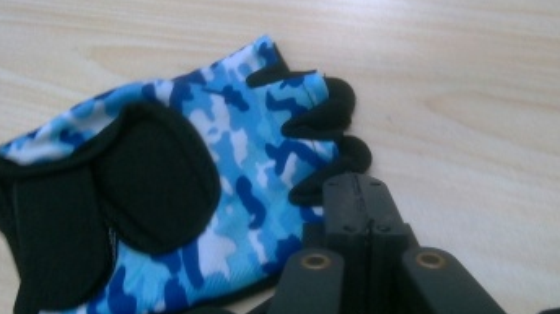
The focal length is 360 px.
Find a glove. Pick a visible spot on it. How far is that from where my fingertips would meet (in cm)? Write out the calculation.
Where the fingertips would meet: at (346, 199), depth ≈ 11.2 cm
Glove: at (152, 197), depth ≈ 11.5 cm
Forward = object depth − fingertip depth = 11.5 − 11.2 = 0.3 cm
Right of the fingertips ≈ -6.3 cm
Down from the fingertips ≈ 0.0 cm
Straight-line distance = √(forward² + right² + down²) = √(0.3² + (-6.3)² + 0.0²) = 6.3 cm
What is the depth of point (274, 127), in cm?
12.6
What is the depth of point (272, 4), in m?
0.163
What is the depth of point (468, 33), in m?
0.151
